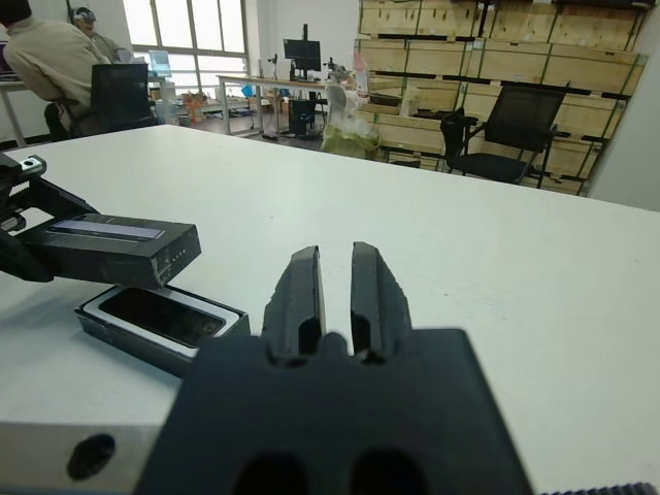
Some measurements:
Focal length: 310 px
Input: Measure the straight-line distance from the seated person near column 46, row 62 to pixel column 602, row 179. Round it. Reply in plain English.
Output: In the real scene, the seated person near column 46, row 62 and pixel column 602, row 179 are separated by 349 cm, point to point.
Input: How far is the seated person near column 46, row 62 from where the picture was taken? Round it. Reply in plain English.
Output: From the viewpoint of this photo, the seated person near column 46, row 62 is 160 cm away.
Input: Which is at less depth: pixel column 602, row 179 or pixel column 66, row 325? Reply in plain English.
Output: Of pixel column 602, row 179 and pixel column 66, row 325, nearest the camera position is pixel column 66, row 325.
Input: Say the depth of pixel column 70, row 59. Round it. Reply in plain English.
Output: The camera is separated from pixel column 70, row 59 by 168 cm.
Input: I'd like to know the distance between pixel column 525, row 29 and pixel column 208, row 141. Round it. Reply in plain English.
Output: Measured in 3D, the distance from pixel column 525, row 29 to pixel column 208, row 141 is 262 cm.
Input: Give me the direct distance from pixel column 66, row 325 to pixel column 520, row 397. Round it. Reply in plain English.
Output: A straight line from pixel column 66, row 325 to pixel column 520, row 397 would be 31 cm long.
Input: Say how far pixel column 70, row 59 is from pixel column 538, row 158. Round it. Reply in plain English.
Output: Measured point to point, pixel column 70, row 59 and pixel column 538, row 158 are 303 cm apart.
